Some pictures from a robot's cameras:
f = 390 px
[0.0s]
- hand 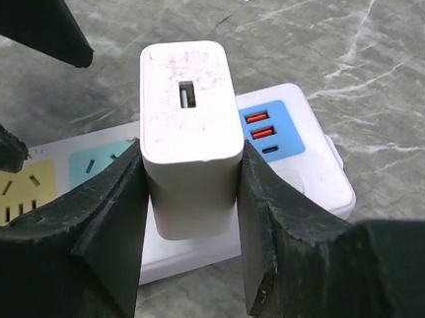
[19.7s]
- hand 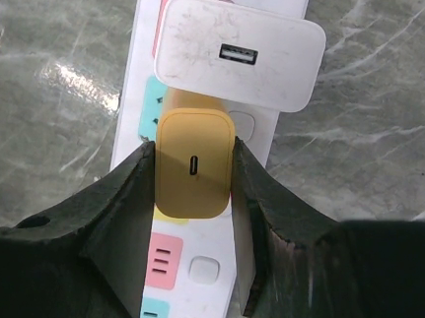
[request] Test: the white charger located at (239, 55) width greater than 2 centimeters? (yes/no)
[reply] Yes
